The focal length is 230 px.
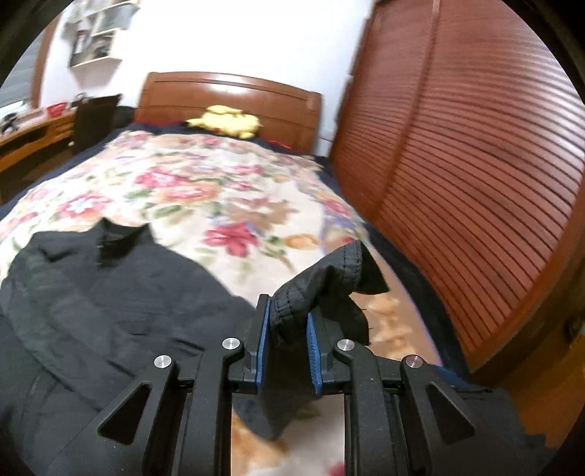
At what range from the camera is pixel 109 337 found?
24.3 cm

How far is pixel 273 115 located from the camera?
149.0 centimetres

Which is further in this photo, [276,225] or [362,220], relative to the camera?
[362,220]

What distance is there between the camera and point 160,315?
0.994 ft

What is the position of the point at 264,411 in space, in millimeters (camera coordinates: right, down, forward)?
(-28, 225, 239)

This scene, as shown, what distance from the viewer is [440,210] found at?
1.706ft

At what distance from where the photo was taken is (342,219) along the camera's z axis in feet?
2.07

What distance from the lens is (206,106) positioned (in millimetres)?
1377

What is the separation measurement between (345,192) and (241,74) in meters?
1.23

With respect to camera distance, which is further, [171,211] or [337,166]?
[337,166]

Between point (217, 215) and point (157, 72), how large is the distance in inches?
64.23

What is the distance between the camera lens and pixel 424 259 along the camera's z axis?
0.56m

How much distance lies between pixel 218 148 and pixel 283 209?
0.79 m

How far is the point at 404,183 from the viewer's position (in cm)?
68.7

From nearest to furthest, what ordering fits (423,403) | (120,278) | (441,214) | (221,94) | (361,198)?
(423,403), (120,278), (441,214), (361,198), (221,94)

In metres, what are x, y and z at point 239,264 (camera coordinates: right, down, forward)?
(-0.099, 0.046, 0.471)

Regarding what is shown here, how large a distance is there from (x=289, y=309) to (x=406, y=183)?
742 mm

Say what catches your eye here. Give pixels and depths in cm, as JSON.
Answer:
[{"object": "sleeve cuff", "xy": [329, 282], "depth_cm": 11.7}]
